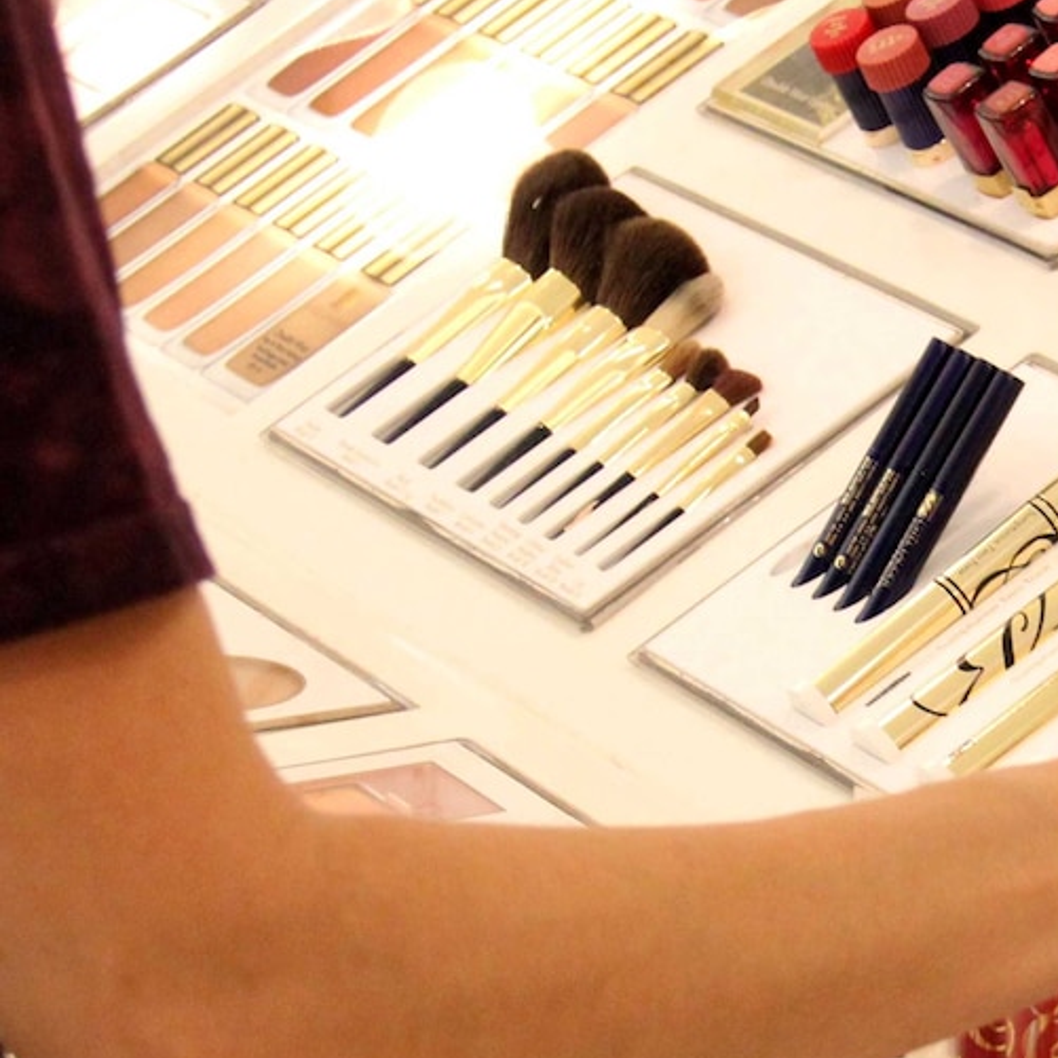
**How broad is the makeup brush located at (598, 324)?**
around 3 cm

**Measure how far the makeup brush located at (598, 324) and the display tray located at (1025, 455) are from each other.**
around 17 cm

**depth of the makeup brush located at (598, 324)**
around 148 cm

